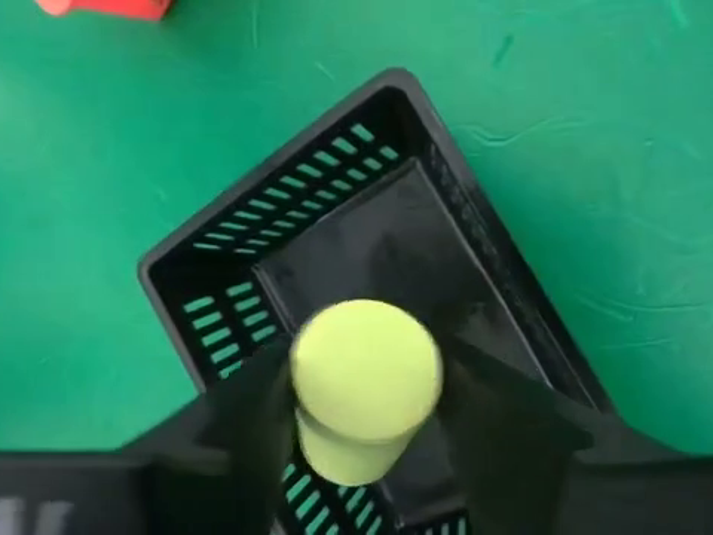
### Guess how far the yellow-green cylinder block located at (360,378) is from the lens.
8.8 cm

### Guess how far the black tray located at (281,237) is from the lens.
18.8 cm

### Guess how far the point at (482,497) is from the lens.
8.2 cm

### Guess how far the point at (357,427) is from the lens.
8.4 cm

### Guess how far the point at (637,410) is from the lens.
16.5 cm

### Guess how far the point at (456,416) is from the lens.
9.1 cm

